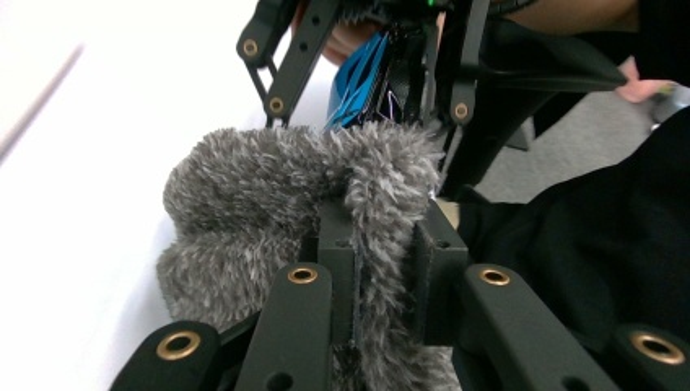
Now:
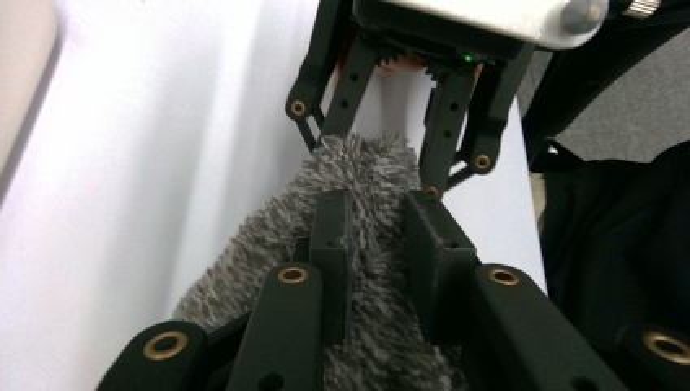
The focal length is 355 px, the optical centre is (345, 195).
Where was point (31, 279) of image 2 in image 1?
[29, 199]
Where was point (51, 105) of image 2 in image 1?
[67, 85]
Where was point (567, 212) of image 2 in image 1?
[475, 229]
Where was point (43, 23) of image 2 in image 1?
[75, 30]
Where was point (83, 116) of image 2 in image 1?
[92, 95]
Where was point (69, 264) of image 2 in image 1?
[62, 192]
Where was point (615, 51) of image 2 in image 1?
[502, 112]
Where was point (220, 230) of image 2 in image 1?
hidden
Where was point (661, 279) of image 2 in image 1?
[539, 268]
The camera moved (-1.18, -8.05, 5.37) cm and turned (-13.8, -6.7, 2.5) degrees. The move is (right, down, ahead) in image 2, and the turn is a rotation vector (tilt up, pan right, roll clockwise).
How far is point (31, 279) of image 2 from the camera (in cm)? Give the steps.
In image 1: (29, 199)
Lens distortion: small
With the camera's turn undone = (29, 199) rotated by (13.8, 6.7, -2.5) degrees = (90, 128)
Parallax in y = 128 − 279 = -151 px
Pixels from centre = 128 − 195 = -67 px
Depth = (focal length × move down − pixels from centre × move ahead) ÷ parallax = (355 × (-8.05) − (-67) × 5.37) ÷ (-151) = (-2857.75 − (-359.79)) ÷ (-151) = -2497.96 ÷ (-151) = 16.5 cm
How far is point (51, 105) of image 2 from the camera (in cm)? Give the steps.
In image 1: (67, 85)
Lens distortion: small
With the camera's turn undone = (67, 85) rotated by (13.8, 6.7, -2.5) degrees = (99, 8)
Parallax in y = 8 − 105 = -97 px
Pixels from centre = 8 − 195 = -187 px
Depth = (focal length × move down − pixels from centre × move ahead) ÷ parallax = (355 × (-8.05) − (-187) × 5.37) ÷ (-97) = (-2857.75 − (-1004.19)) ÷ (-97) = -1853.56 ÷ (-97) = 19.1 cm
